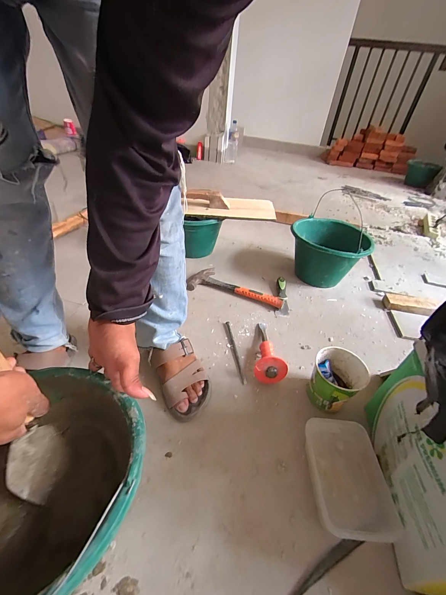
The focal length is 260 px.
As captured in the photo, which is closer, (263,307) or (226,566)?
(226,566)

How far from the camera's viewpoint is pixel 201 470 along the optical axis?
477mm

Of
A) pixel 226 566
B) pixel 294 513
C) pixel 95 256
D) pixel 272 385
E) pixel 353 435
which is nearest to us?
pixel 95 256

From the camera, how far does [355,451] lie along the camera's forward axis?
477 mm

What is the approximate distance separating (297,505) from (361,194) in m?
2.19

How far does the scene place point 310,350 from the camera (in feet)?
2.38

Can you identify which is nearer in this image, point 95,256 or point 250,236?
point 95,256

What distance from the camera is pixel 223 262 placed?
1.03 m

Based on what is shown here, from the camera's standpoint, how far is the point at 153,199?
11.92 inches

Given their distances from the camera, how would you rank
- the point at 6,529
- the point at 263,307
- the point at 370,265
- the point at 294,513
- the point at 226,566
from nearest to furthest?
the point at 6,529, the point at 226,566, the point at 294,513, the point at 263,307, the point at 370,265

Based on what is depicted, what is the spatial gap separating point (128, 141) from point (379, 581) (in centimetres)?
68.4

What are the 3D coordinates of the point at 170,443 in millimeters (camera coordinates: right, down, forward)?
(-102, 285, 510)

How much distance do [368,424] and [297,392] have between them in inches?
6.32

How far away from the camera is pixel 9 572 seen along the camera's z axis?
325 mm

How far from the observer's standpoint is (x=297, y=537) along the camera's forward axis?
1.384 ft

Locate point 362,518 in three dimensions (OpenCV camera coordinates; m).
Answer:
(0.215, 0.341, 0.403)

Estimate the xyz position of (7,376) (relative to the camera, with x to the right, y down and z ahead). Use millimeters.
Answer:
(-232, 85, 280)

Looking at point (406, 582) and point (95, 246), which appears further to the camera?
point (406, 582)

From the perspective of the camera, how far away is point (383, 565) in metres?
0.41

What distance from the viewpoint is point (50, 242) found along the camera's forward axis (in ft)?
1.69

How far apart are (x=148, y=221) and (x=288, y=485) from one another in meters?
0.51

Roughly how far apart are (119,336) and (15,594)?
336 mm

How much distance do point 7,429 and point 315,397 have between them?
0.54 meters
